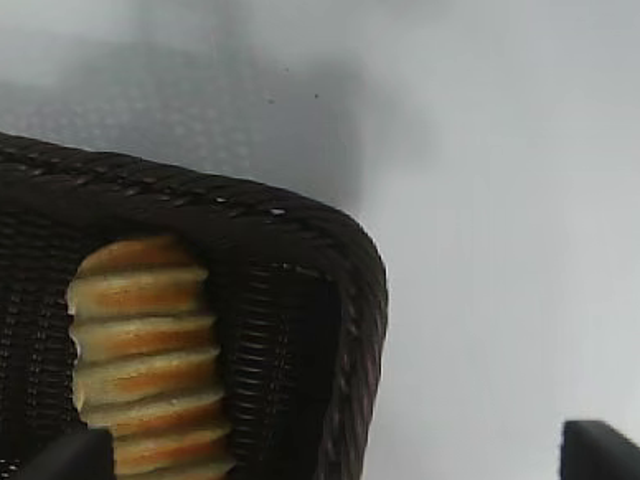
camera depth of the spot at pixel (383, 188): 15.8 inches
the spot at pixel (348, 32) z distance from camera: 15.8 inches
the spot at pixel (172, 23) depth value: 16.2 inches
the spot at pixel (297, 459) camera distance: 14.9 inches
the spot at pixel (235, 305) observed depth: 15.4 inches
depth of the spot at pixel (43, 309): 16.1 inches
